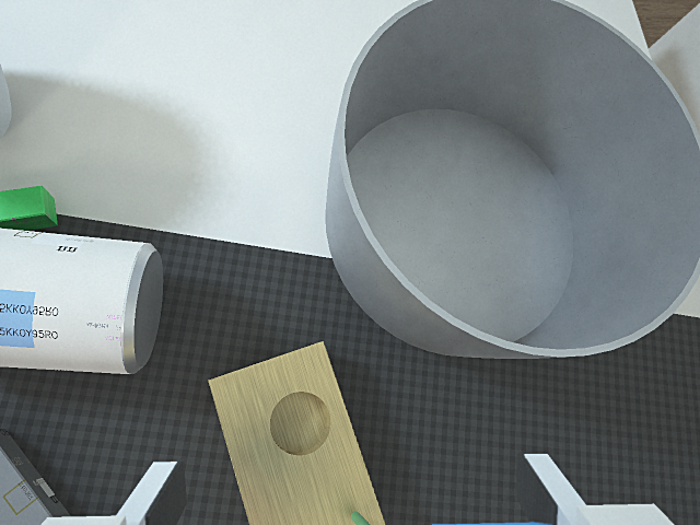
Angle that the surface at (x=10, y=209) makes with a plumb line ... 90 degrees
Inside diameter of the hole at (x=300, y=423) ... 35 millimetres
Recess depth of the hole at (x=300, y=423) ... 17 millimetres
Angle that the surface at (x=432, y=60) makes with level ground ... 85 degrees
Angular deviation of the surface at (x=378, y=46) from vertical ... 4 degrees
